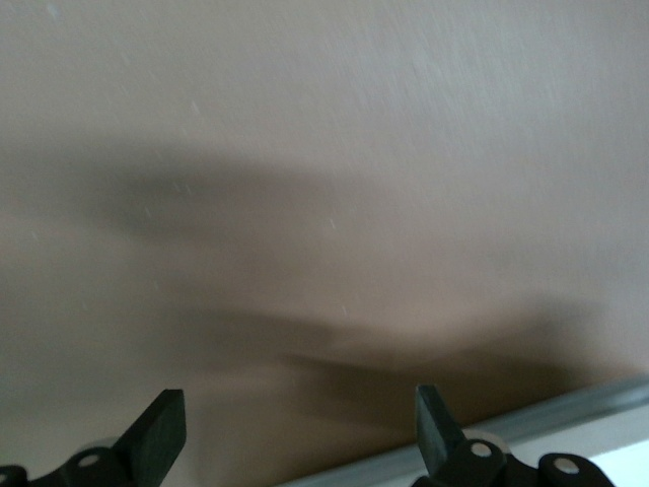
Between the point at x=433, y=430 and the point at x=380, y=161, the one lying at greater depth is the point at x=380, y=161.
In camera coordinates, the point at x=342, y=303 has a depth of 20.0cm.
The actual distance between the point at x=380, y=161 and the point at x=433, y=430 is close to 11.2cm.
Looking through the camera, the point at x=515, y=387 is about 21.5cm away.
